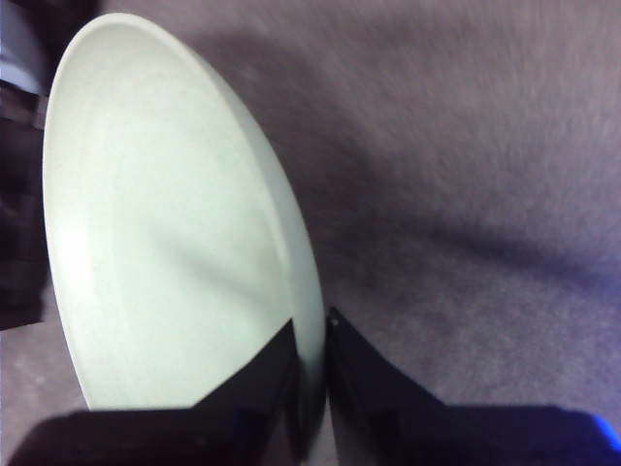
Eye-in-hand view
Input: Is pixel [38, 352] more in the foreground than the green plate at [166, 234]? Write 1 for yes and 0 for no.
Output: 0
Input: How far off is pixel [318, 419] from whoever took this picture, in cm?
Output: Approximately 11.2 cm.
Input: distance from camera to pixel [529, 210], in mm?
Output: Roughly 171 mm.
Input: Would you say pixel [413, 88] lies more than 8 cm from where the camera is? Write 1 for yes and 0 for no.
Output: 1
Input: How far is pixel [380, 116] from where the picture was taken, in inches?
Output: That's 7.8 in.
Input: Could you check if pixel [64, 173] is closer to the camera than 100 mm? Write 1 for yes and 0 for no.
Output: 0
